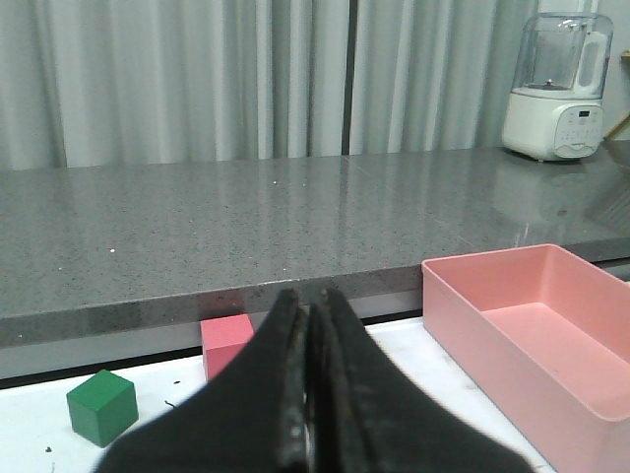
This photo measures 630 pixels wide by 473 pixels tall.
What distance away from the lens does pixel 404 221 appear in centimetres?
85.9

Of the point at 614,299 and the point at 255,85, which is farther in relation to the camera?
the point at 255,85

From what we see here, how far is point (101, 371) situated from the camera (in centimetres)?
53.1

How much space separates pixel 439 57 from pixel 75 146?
93.8 centimetres

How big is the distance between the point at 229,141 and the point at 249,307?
2.168ft

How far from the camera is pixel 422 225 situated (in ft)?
2.760

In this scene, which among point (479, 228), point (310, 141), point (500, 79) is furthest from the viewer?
point (500, 79)

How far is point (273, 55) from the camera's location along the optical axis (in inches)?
46.94

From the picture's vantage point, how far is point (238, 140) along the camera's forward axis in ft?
4.049

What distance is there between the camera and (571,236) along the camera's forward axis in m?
0.816

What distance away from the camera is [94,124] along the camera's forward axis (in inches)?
43.41

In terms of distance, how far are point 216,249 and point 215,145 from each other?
0.550m

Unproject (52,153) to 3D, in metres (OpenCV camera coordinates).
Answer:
(-0.611, -0.142, 1.130)

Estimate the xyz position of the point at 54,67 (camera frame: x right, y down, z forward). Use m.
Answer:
(-0.562, -0.316, 1.048)

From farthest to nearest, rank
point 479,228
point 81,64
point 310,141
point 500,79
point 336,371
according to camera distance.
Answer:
point 500,79, point 310,141, point 81,64, point 479,228, point 336,371

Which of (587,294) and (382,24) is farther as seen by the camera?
(382,24)

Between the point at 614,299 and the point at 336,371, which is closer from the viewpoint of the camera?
the point at 336,371

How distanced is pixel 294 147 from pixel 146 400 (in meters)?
0.821

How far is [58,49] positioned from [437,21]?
2.985 ft

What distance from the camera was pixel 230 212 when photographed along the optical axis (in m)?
0.872

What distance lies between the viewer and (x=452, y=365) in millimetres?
625

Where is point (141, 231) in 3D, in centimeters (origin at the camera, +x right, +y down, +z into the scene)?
(-28.1, 2.6, 78.0)

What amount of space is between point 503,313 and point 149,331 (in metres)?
0.515
